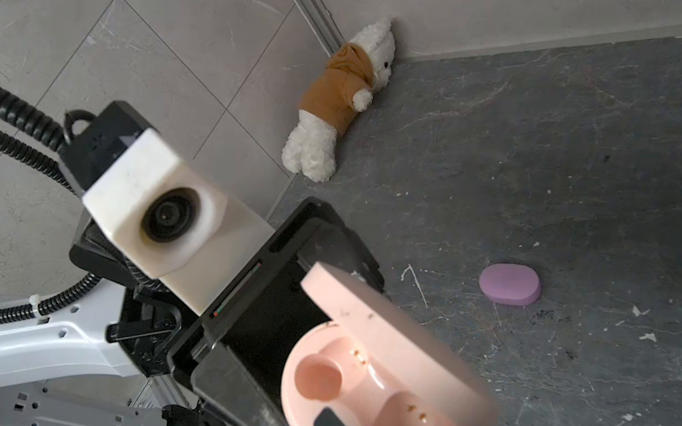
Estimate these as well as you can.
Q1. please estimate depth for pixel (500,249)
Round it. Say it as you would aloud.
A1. Fifty centimetres.

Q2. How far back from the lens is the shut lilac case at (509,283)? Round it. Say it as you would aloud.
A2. Forty-five centimetres.

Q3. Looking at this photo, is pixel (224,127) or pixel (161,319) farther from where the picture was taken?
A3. Pixel (224,127).

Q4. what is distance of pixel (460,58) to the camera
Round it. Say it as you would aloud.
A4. Seventy-three centimetres.

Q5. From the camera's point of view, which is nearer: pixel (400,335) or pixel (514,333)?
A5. Pixel (400,335).

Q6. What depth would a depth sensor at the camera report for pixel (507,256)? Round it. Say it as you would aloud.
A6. Forty-nine centimetres.

